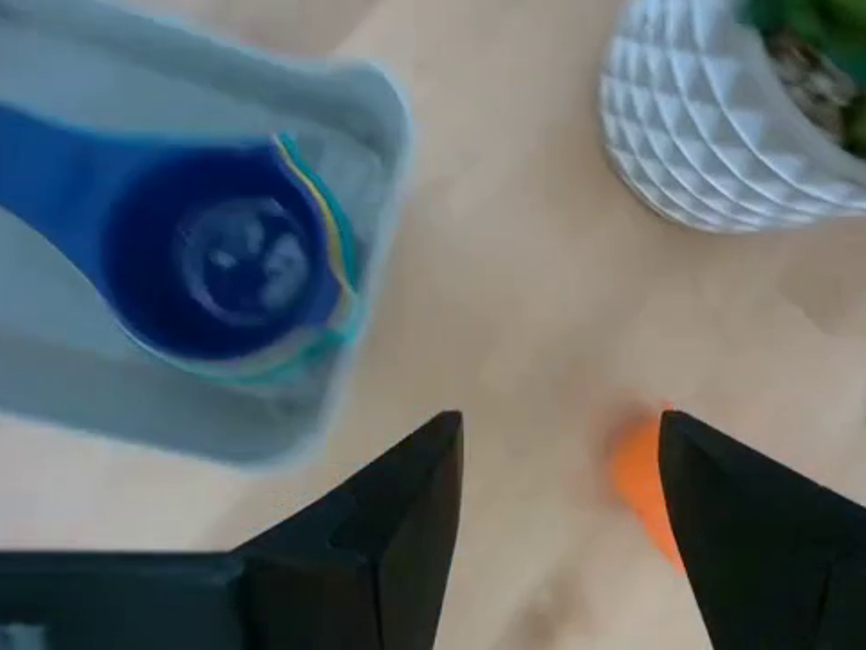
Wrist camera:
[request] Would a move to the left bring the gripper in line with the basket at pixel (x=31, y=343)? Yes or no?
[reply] yes
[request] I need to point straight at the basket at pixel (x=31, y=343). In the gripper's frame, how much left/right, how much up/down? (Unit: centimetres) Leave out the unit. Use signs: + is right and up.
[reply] [-20.4, -3.0]
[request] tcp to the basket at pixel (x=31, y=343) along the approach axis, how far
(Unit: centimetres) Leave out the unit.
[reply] 12.3
